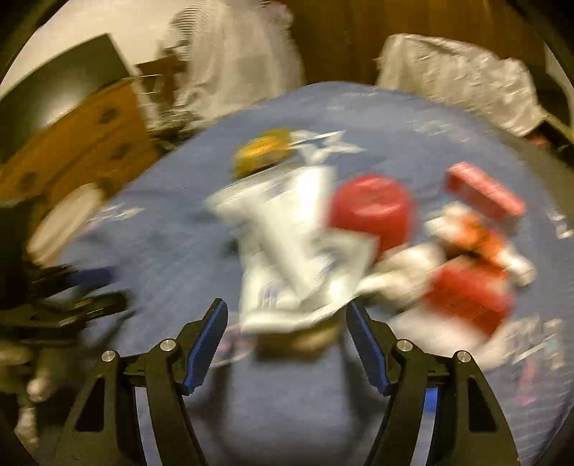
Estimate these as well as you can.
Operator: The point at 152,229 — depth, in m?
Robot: 0.256 meters
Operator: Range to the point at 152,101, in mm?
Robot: 884 millimeters
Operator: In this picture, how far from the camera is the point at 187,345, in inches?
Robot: 3.0 inches
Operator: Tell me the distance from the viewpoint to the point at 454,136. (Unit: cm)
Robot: 42.5 centimeters
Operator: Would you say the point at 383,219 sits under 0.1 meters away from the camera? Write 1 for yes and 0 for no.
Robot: 0
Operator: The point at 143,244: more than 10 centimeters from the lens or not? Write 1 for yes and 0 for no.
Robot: 1
